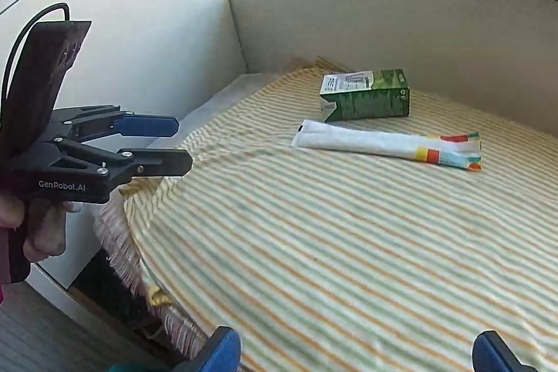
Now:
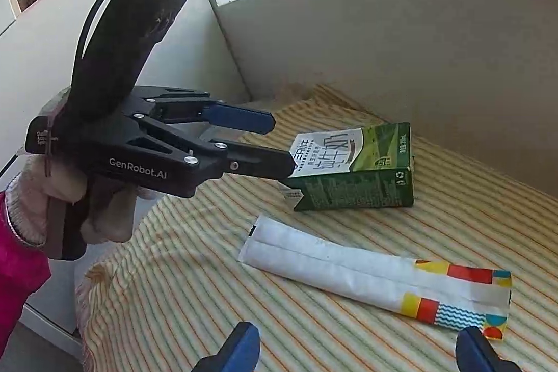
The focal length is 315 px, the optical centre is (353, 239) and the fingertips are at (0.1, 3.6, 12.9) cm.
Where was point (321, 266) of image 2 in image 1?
[360, 139]
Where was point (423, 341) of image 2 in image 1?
[433, 170]
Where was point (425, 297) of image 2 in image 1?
[430, 148]
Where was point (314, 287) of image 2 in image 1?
[355, 152]
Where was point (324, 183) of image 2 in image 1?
[353, 97]
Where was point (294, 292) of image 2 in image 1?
[342, 156]
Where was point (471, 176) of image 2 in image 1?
[444, 104]
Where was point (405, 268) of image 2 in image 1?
[414, 137]
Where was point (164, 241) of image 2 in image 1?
[209, 152]
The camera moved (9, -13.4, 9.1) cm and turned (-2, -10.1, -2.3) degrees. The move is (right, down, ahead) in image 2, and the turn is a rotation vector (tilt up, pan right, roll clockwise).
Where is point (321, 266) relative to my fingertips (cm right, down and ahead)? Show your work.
Same point in image 1: (360, 139)
Lens distortion: small
With the camera's turn undone = (360, 139) rotated by (2, 10.1, 2.3) degrees = (421, 126)
Parallax in y = 126 - 266 = -140 px
Pixels from centre = 126 - 239 = -113 px
Depth = (focal length * move down - pixels from centre * move ahead) / parallax = (315 * (-13.4) - (-113) * 9.1) / (-140) = (-4221 - (-1028.3)) / (-140) = -3192.7 / (-140) = 22.8 cm
Right of the camera = (x - centre x) * depth / focal length = (321 - 353) * 22.8 / 315 = -2.3 cm
Down from the camera = (y - centre y) * depth / focal length = (266 - 239) * 22.8 / 315 = 2.0 cm
Offset = (right, down, depth) - fingertips = (-2.3, 2.0, 22.8) - (0.1, 3.6, 12.9) = (-2.4, -1.6, 9.9) cm
Between the fingers? no
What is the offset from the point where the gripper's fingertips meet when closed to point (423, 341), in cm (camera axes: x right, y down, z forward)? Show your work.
Same point in image 1: (433, 170)
Lens distortion: small
With the camera's turn undone = (433, 170) rotated by (2, 10.1, 2.3) degrees = (500, 158)
Parallax in y = 158 - 341 = -183 px
Pixels from centre = 158 - 239 = -81 px
Depth = (focal length * move down - pixels from centre * move ahead) / parallax = (315 * (-13.4) - (-81) * 9.1) / (-183) = (-4221 - (-737.1)) / (-183) = -3483.9 / (-183) = 19.0 cm
Right of the camera ≈ 4.5 cm
Down from the camera ≈ 6.5 cm
Offset = (right, down, depth) - fingertips = (4.5, 6.5, 19.0) - (0.1, 3.6, 12.9) = (4.4, 2.9, 6.1) cm
Between the fingers? no
